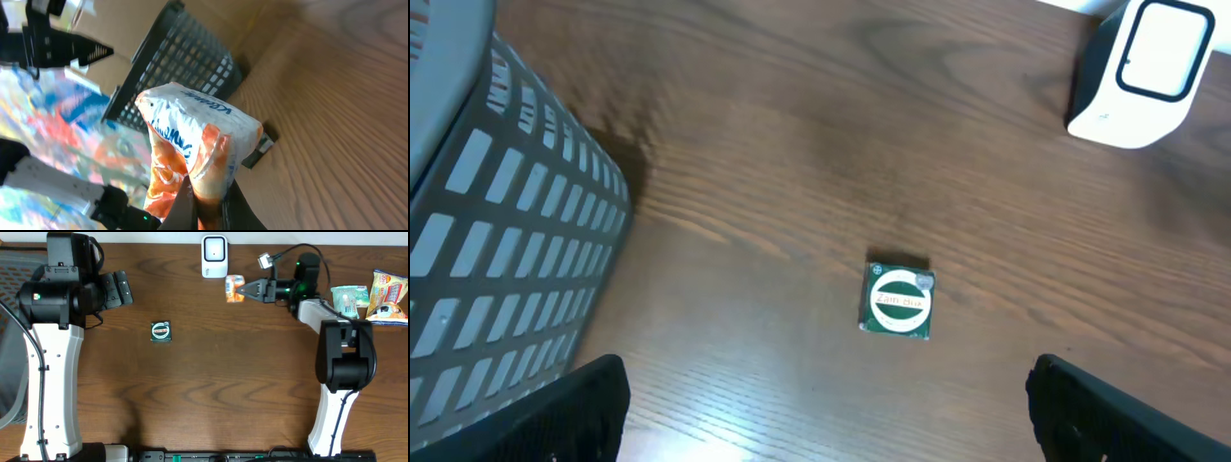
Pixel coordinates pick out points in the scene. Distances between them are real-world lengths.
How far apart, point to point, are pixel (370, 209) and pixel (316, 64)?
24.5 cm.
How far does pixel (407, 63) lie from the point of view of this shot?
22.3 cm.
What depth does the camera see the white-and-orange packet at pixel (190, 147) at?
6.9 cm.
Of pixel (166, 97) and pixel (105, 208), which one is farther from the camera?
Pixel (105, 208).
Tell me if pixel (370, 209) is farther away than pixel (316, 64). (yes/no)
No.
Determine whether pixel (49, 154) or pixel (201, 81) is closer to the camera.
Pixel (201, 81).
